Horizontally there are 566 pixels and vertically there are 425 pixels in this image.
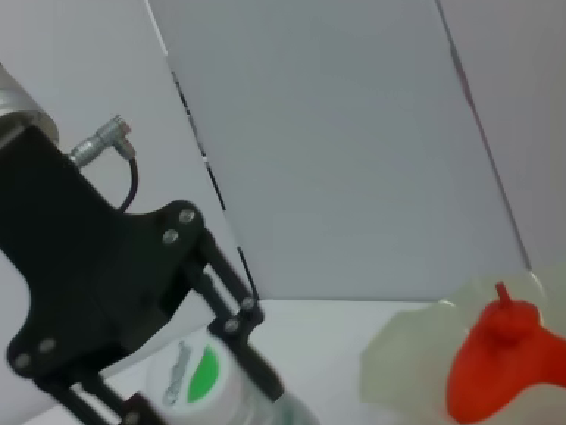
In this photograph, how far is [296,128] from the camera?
86.6cm

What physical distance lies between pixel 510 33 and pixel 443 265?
0.747 feet

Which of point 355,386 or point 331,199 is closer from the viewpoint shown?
point 355,386

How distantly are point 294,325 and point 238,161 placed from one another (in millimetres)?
197

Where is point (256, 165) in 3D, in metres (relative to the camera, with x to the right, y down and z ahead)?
(-0.028, -0.050, 0.942)

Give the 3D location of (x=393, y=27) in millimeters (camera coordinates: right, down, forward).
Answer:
(89, -150, 718)

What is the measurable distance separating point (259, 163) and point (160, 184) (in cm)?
12.3

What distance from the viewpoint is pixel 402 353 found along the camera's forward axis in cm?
57.1

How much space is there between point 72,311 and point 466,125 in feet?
1.408

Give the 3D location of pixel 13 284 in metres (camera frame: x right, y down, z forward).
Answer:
(-0.272, 0.073, 0.896)

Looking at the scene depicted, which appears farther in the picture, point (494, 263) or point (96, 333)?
point (494, 263)

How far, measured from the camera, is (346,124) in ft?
2.646

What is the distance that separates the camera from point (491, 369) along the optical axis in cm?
49.0

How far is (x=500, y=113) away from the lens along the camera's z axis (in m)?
0.669

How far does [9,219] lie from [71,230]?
0.026 m

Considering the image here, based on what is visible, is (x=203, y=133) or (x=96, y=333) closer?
(x=96, y=333)

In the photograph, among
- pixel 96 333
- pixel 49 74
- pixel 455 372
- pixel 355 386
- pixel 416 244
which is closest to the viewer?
pixel 96 333

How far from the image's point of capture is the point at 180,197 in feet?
3.271

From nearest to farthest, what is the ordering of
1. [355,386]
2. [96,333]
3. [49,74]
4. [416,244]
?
[96,333] < [355,386] < [416,244] < [49,74]

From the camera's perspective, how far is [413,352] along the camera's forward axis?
57.5 centimetres

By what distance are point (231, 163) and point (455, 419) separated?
52.8 cm

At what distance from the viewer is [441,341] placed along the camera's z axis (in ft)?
1.926

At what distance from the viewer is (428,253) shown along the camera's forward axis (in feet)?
2.588
